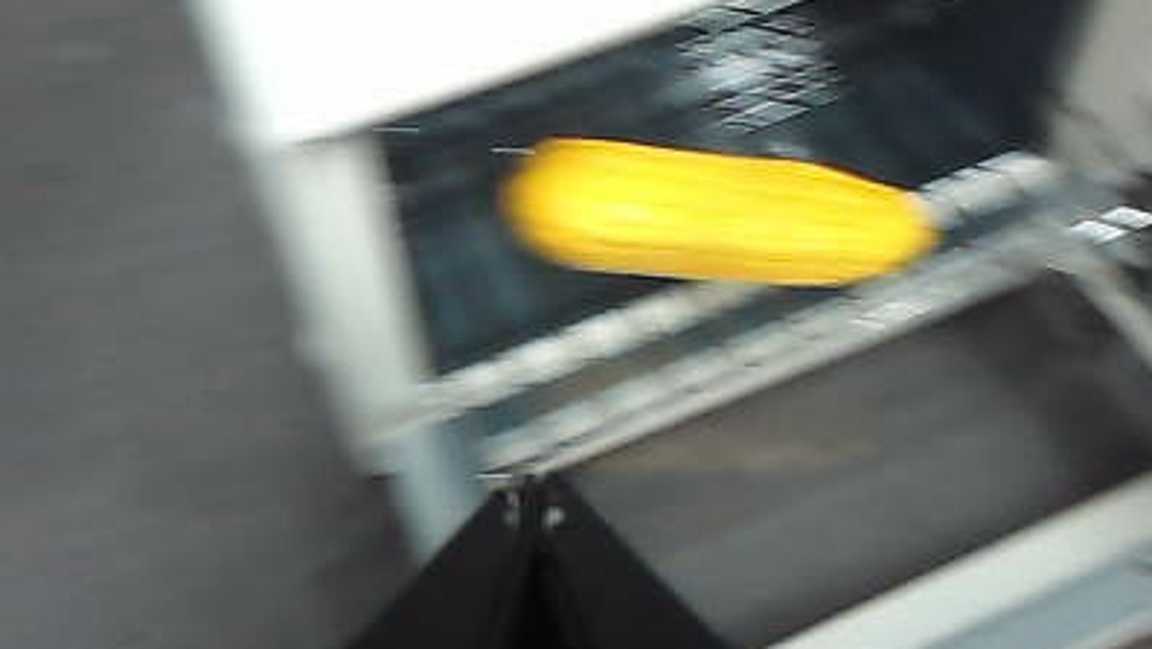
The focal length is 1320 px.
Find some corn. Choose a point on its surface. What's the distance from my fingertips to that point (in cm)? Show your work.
Where the fingertips would meet: at (544, 569), depth ≈ 12.3 cm
Corn: at (624, 208), depth ≈ 41.3 cm
Forward = object depth − fingertip depth = 41.3 − 12.3 = 29.0 cm
Right of the fingertips ≈ 2.7 cm
Down from the fingertips ≈ -4.4 cm
Distance = √(forward² + right² + down²) = √(29.0² + 2.7² + (-4.4)²) = 29.5 cm
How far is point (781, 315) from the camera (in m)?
0.489
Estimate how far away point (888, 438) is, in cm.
49.3
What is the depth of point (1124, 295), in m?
0.520
